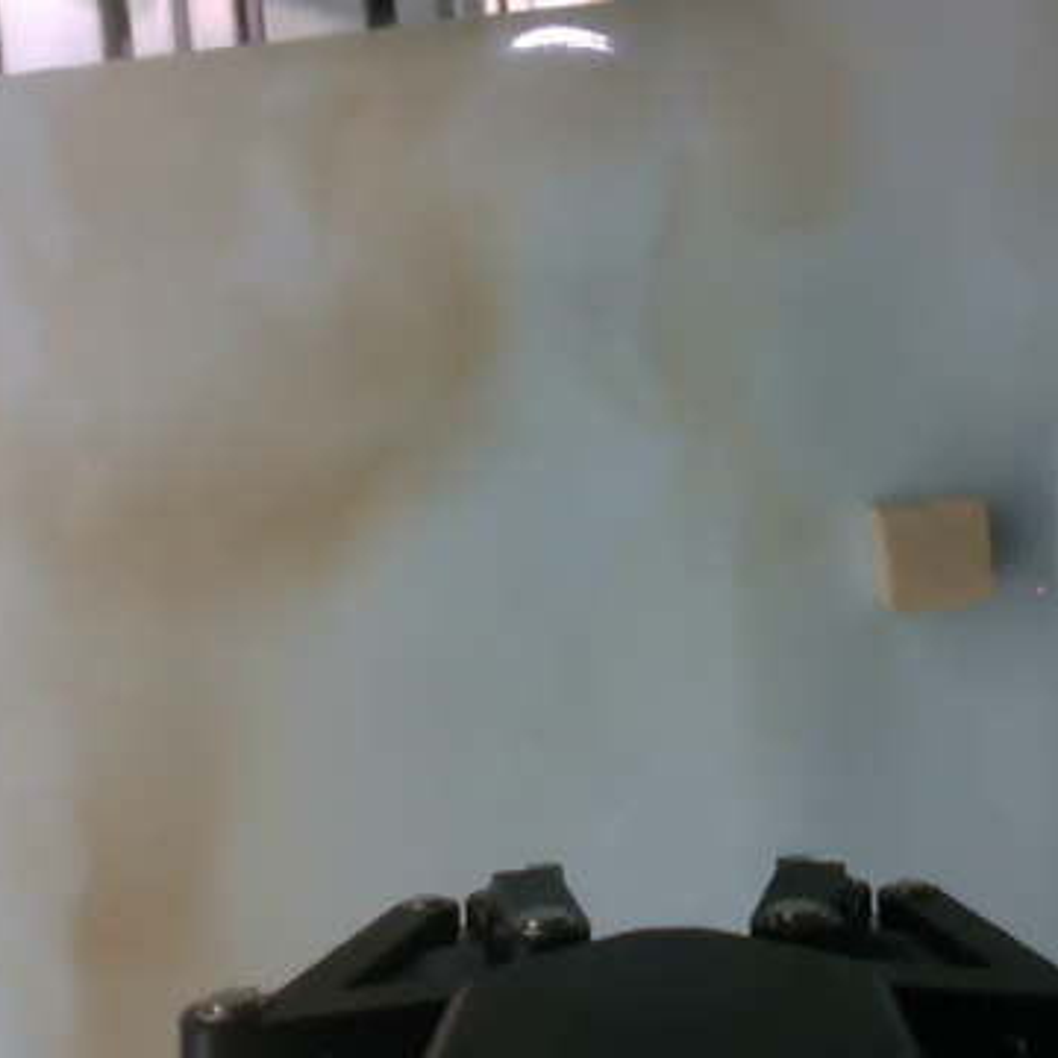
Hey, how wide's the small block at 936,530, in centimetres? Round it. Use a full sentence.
The small block at 936,530 has a width of 3 cm.
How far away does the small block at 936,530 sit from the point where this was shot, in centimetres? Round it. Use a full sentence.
Looking through the camera, the small block at 936,530 is about 38 cm away.
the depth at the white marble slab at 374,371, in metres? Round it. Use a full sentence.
The z-distance from the camera to the white marble slab at 374,371 is 0.41 m.
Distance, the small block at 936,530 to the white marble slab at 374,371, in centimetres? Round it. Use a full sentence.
Between the small block at 936,530 and the white marble slab at 374,371, the distance is 18 cm.
